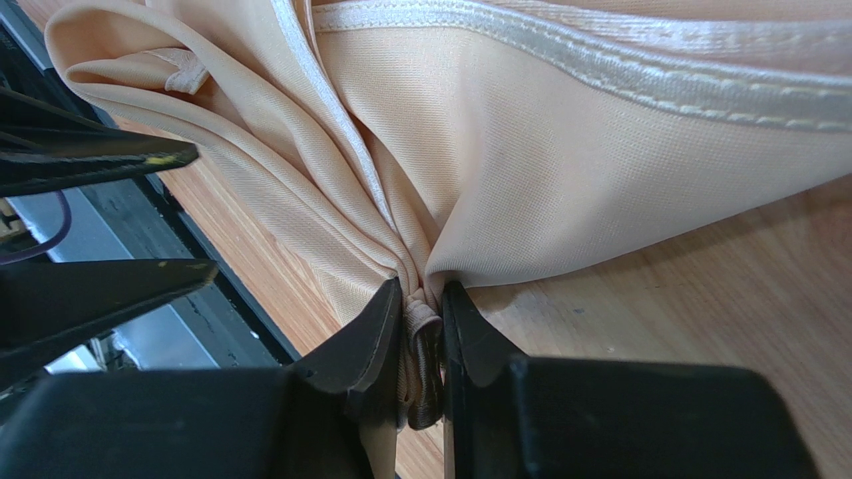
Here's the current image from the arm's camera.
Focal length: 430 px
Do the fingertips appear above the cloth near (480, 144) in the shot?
no

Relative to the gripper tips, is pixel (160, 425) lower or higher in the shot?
lower

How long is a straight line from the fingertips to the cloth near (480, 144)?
~6 cm

